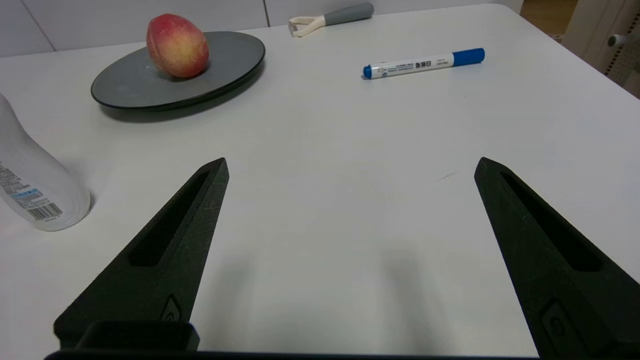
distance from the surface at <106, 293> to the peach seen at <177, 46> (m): 0.41
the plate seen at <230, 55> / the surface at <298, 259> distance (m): 0.37
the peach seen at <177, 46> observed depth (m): 0.41
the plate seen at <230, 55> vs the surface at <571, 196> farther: plate seen at <230, 55>
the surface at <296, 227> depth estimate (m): 0.26
